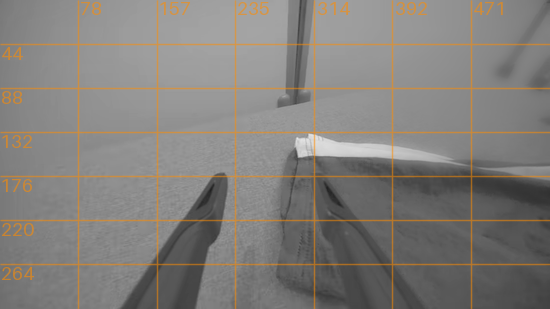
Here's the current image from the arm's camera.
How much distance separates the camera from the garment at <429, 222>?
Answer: The camera is 15.6 cm from the garment at <429, 222>.
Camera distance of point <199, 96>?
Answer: 53.8 cm.
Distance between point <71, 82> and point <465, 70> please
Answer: About 130.9 cm, straight-line.
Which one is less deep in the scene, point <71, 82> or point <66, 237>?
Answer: Point <66, 237> is closer to the camera.
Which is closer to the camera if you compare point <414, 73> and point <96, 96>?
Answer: Point <96, 96>, by the look of it.
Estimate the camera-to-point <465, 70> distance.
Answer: Maybe 83.9 cm.
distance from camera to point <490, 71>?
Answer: Roughly 90.4 cm from the viewpoint.
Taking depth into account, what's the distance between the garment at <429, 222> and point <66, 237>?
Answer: Approximately 30.1 cm.
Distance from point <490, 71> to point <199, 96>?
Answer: Just about 125.9 cm.
